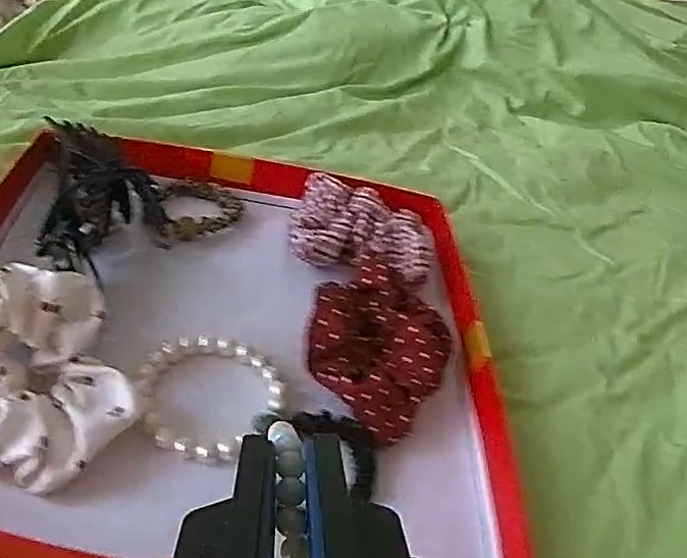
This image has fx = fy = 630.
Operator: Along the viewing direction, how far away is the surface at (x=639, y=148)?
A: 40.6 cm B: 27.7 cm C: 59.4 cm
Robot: C
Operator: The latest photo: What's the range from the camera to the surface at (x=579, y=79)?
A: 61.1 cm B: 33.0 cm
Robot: A
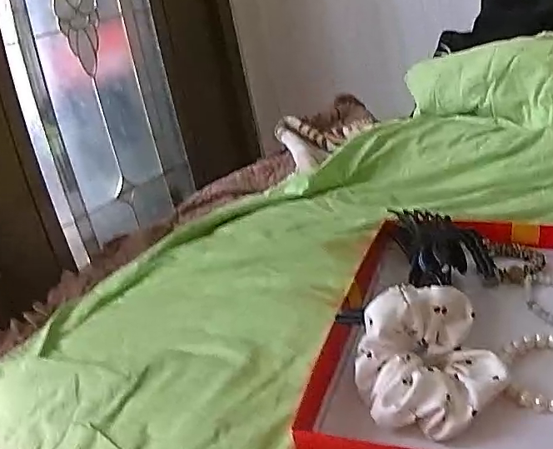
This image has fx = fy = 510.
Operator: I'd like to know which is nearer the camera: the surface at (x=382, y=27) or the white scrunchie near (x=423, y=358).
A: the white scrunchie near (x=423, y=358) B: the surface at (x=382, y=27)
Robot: A
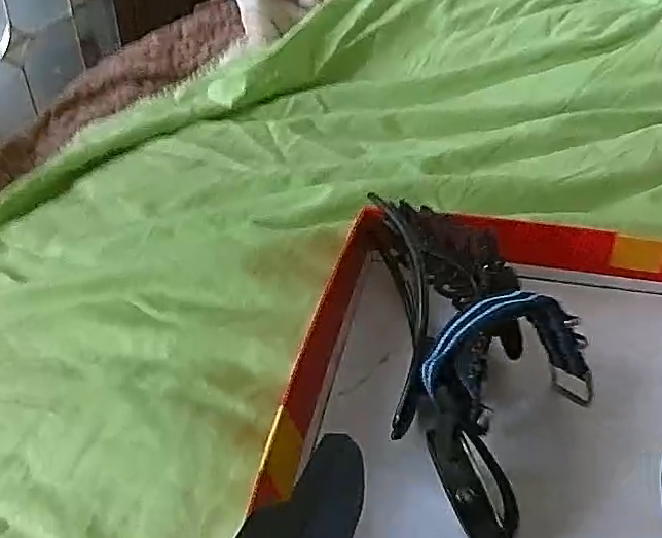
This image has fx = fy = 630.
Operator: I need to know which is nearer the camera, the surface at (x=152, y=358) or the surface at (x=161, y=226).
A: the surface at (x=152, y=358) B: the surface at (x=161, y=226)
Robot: A
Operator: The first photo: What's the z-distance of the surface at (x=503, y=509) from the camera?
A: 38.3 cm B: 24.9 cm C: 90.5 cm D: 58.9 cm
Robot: B
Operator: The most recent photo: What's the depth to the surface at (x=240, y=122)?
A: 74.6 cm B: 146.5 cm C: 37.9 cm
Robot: C
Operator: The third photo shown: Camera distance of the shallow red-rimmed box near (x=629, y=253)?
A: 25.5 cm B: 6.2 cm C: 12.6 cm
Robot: A
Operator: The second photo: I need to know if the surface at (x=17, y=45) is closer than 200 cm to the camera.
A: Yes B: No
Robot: A
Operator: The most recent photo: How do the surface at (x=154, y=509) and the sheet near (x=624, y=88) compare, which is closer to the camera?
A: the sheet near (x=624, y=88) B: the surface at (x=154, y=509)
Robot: B
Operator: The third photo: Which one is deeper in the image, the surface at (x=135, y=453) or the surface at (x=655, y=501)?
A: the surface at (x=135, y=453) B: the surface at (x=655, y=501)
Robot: A
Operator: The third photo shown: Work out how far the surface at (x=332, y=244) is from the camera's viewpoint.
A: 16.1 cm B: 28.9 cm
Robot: B
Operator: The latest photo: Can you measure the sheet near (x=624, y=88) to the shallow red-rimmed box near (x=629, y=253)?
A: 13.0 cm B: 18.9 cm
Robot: B
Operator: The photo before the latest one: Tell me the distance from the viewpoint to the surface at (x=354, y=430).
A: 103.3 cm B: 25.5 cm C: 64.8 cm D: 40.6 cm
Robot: B
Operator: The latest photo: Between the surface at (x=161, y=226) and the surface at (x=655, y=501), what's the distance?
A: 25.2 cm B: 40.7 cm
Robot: A
